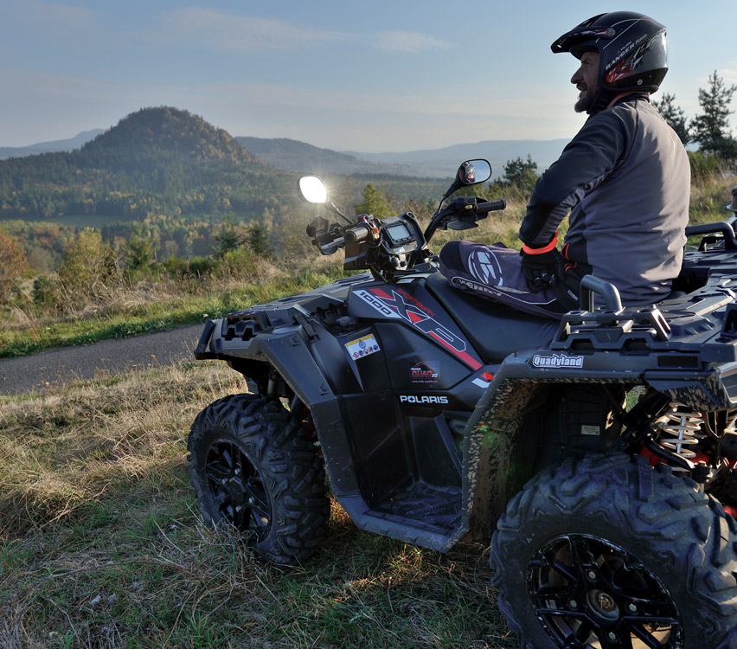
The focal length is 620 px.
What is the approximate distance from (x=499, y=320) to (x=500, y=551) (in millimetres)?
1030

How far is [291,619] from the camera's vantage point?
9.12ft

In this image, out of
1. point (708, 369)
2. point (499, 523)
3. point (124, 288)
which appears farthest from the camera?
point (124, 288)

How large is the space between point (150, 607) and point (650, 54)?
10.7ft

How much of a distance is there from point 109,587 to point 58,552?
0.71 m

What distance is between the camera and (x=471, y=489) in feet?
7.65

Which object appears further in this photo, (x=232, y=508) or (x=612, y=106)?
(x=232, y=508)

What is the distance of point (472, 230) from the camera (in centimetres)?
1377

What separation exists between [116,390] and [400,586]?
190 inches

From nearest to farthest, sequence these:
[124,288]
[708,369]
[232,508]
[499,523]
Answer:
[708,369] → [499,523] → [232,508] → [124,288]

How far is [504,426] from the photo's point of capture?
225cm

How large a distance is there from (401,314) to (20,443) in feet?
13.9

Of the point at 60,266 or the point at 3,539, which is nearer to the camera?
the point at 3,539

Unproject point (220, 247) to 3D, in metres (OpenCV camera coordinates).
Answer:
(-7.87, -4.06, 33.00)

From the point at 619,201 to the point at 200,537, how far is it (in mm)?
2675

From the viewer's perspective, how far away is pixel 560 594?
2.04m

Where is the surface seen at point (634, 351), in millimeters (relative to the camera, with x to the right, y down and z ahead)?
(768, 79, 1796)

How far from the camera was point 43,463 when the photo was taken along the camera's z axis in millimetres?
4926

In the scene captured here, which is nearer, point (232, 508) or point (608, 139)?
point (608, 139)

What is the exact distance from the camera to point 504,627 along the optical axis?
2537 mm

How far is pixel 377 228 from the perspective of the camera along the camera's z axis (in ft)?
10.2

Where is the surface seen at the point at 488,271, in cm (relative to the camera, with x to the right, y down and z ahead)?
(54, -24, 279)

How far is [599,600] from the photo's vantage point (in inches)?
78.5
